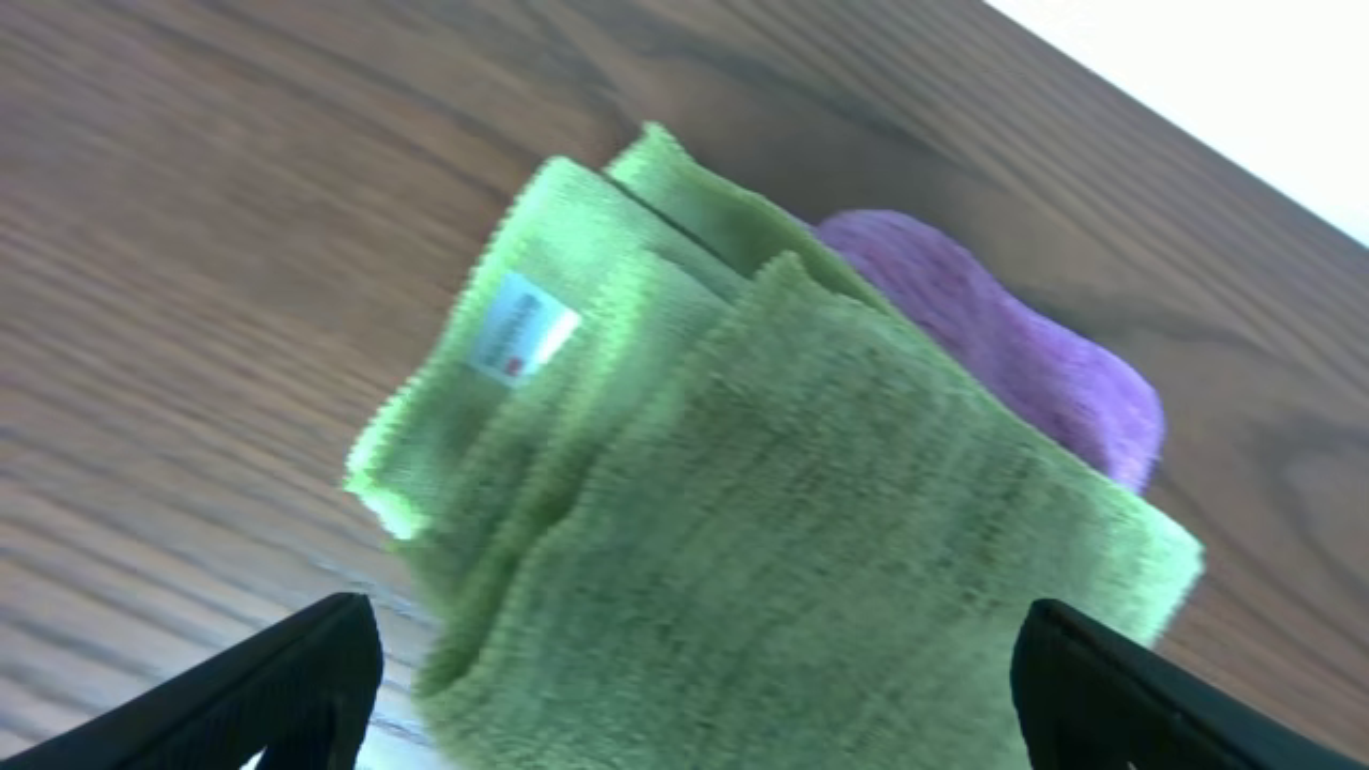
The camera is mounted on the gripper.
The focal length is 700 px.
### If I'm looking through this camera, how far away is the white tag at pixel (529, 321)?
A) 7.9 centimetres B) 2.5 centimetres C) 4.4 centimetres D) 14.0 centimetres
D) 14.0 centimetres

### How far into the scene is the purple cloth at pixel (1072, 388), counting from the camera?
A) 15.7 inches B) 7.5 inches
B) 7.5 inches

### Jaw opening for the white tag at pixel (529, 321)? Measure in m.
0.015 metres.

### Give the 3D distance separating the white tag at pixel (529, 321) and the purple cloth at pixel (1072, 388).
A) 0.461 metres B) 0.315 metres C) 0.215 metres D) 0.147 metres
D) 0.147 metres

